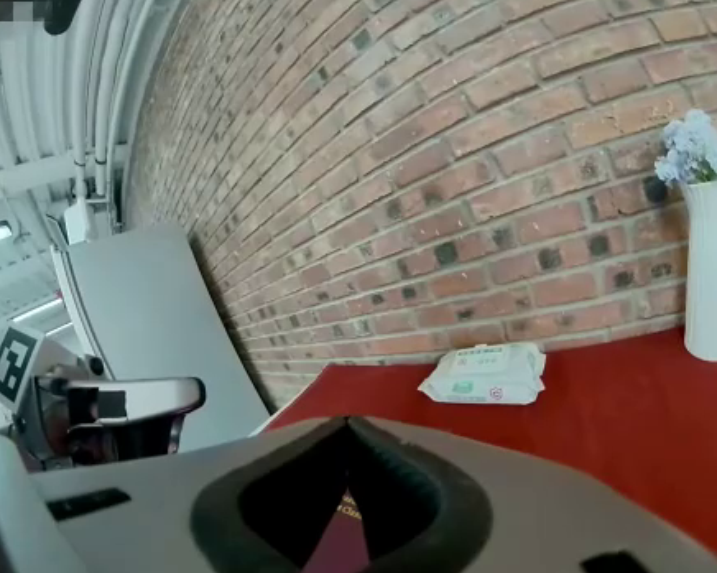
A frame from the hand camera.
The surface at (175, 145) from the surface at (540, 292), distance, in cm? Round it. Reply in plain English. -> The segment joining the surface at (175, 145) and the surface at (540, 292) has a length of 146 cm.
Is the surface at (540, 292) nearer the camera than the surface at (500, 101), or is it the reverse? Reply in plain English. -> Out of the surface at (540, 292) and the surface at (500, 101), closest to the camera is the surface at (500, 101).
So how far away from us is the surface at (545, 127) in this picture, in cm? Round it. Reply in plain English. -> Relative to the camera, the surface at (545, 127) sits at a depth of 30 cm.
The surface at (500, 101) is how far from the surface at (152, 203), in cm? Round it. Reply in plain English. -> As the crow flies, the surface at (152, 203) to the surface at (500, 101) is 192 cm.
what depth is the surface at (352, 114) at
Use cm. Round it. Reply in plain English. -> The camera is separated from the surface at (352, 114) by 46 cm.
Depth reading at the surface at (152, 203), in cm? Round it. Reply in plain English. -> The surface at (152, 203) appears at a camera distance of 133 cm.
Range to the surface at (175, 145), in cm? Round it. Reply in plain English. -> From the viewpoint of this photo, the surface at (175, 145) is 92 cm away.
